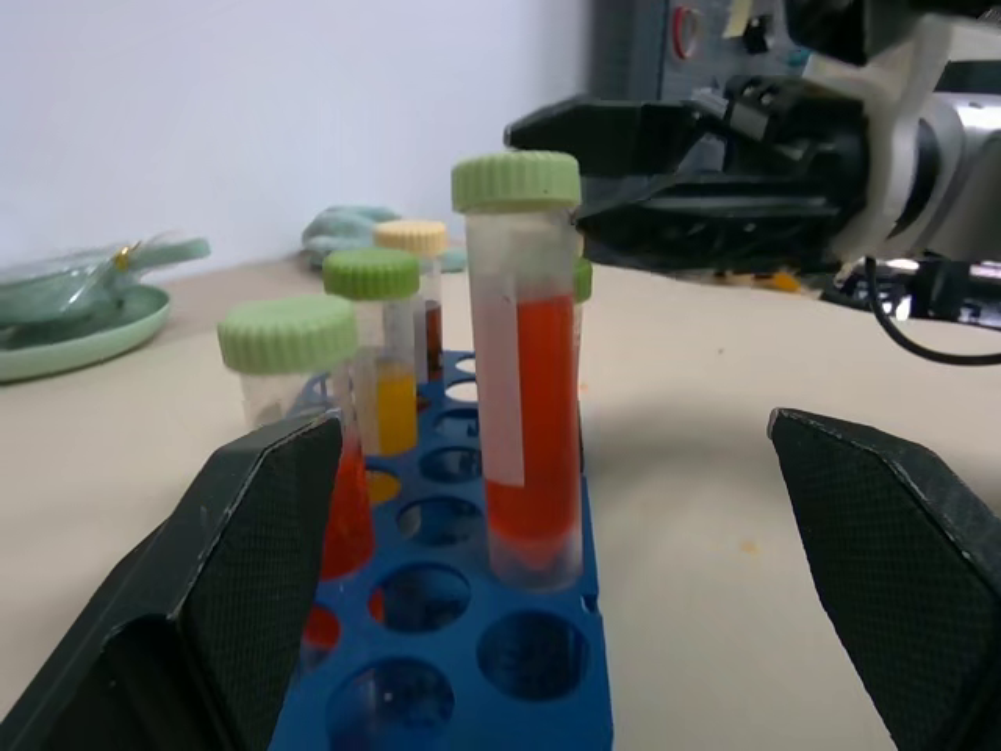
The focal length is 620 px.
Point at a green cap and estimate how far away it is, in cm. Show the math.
Location: (293, 335)
Opposite edges: (220, 341), (355, 330)
Apparent size = √((355 − 220)² + (341 − 330)²) = 135 px
Physical size ≈ 3.3 cm
Distance = focal length × physical size / apparent size = 620 × 3.3 / 135 = 15.2 cm
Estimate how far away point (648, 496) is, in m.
0.284
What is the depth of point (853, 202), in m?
0.197
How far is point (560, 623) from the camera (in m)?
0.160
